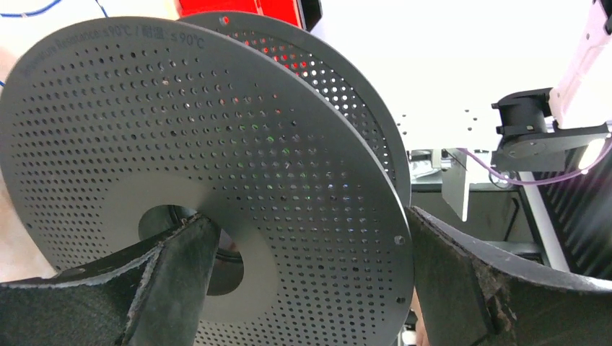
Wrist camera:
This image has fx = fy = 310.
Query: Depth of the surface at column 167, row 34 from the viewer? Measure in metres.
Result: Approx. 0.098 metres.
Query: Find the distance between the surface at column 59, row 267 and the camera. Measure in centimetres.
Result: Approx. 16.3 centimetres.
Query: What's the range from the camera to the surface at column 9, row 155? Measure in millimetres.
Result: Approx. 135 millimetres.
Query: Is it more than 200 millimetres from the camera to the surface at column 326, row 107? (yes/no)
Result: No.
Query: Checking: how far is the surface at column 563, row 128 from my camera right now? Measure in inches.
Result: Approx. 17.7 inches.
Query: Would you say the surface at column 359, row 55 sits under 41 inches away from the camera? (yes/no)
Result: Yes.
